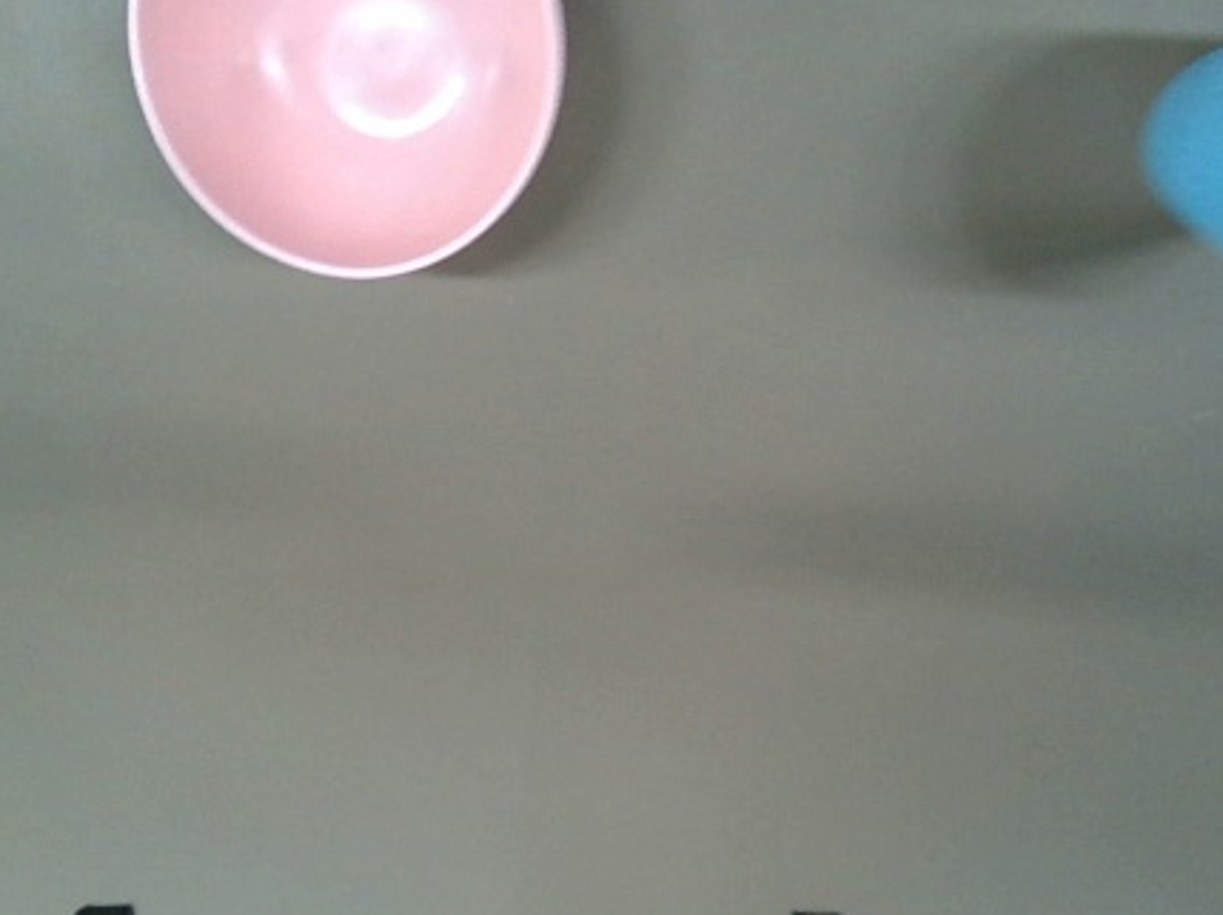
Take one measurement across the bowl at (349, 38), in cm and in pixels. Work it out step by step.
Actual size: about 13.8 cm
Opposite edges: (132, 62), (563, 62)
Size in the image = 563 - 132 = 431 px
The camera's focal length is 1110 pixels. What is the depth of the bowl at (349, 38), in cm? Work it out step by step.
Distance = focal length * actual size / size in the image = 1110 * 13.8 / 431 = 35.5 cm
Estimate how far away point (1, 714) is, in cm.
52.3
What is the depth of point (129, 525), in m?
0.474
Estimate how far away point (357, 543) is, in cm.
46.3
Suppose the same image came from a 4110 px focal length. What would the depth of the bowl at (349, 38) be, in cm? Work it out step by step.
Distance = focal length * actual size / size in the image = 4110 * 13.8 / 431 = 131.6 cm
